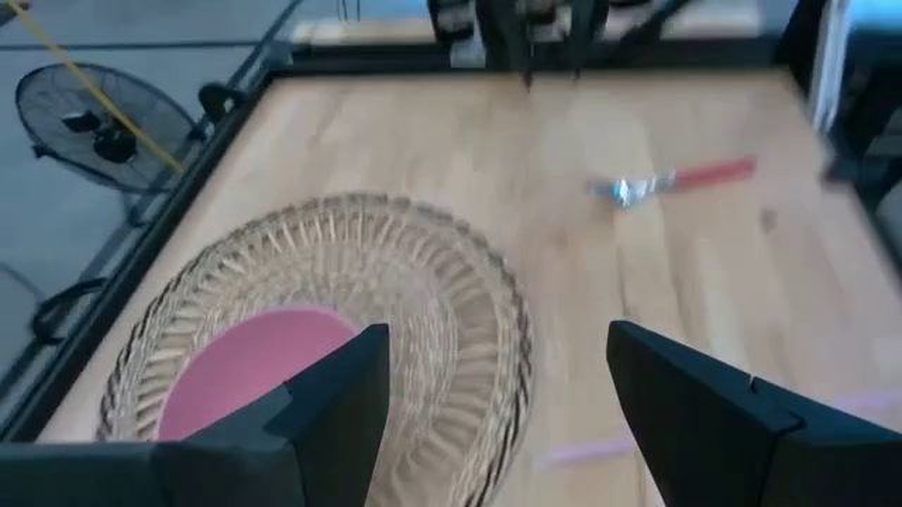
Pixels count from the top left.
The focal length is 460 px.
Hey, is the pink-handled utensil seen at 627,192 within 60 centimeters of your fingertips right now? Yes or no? yes
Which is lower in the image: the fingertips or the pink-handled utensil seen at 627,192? the fingertips
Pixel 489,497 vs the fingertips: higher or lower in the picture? lower
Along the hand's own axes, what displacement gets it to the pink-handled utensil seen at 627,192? right: 17.1 centimeters / down: 4.4 centimeters / forward: 38.1 centimeters
